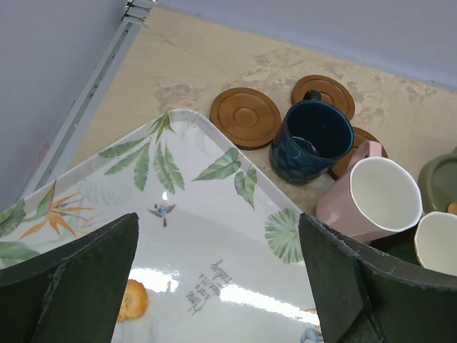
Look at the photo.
Rejecting the object shown higher in the frame, which of the navy cup seen at [315, 136] or the pinkish-white cup seen at [373, 203] would be chosen?
the pinkish-white cup
If the gripper ignored the item closer to the image's top edge, which of the pinkish-white cup seen at [373, 203] or the navy cup seen at [315, 136] would it pick?
the pinkish-white cup
